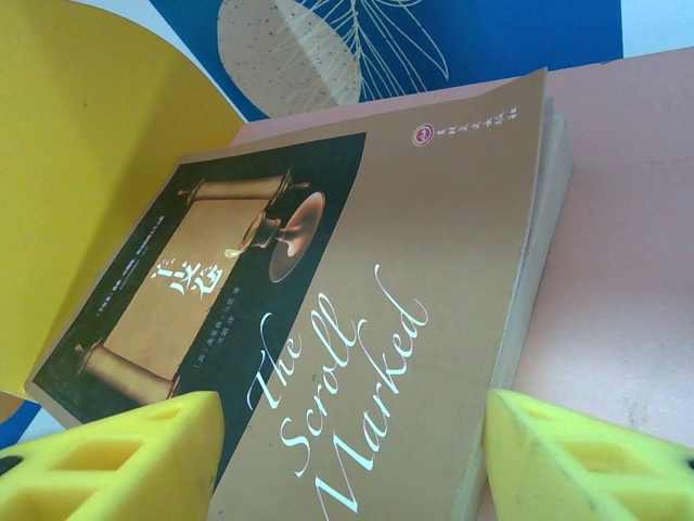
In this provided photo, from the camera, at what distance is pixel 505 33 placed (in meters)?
0.33

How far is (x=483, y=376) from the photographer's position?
9.5 centimetres

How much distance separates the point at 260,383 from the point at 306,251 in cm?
4.7

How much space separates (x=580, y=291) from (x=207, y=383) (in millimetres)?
116

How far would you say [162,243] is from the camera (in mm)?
208

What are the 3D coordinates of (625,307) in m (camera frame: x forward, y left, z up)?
(0.106, -0.070, -0.012)

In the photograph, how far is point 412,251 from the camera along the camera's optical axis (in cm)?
12.1

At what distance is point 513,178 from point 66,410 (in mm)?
190

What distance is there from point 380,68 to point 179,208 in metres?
0.27

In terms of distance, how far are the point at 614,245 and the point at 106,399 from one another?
0.18m

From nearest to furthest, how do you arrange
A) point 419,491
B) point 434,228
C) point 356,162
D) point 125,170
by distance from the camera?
point 419,491 < point 434,228 < point 356,162 < point 125,170

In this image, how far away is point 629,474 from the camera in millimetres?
60

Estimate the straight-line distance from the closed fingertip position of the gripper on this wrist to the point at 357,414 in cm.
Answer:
1.4

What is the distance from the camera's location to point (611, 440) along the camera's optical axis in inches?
2.74

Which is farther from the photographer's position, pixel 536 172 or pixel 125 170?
pixel 125 170

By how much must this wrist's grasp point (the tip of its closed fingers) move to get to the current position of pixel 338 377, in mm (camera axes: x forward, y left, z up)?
(21, 3, 2)

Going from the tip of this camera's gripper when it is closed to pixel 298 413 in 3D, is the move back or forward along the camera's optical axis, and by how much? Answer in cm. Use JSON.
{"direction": "forward", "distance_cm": 2.2}

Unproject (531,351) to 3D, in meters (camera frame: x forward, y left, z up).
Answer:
(0.111, -0.049, -0.024)

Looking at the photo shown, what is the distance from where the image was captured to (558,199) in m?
0.13

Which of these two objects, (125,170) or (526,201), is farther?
(125,170)

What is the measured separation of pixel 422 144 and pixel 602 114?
6.5 cm

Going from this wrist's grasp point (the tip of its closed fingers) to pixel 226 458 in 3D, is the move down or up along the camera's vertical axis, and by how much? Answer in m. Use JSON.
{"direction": "down", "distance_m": 0.023}

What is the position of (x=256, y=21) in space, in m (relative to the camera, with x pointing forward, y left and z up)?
(0.416, 0.087, 0.235)

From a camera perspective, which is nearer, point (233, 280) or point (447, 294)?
point (447, 294)

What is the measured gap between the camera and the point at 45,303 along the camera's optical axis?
206 mm

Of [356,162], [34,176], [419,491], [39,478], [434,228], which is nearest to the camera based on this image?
[39,478]

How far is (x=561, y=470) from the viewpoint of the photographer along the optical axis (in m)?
0.06
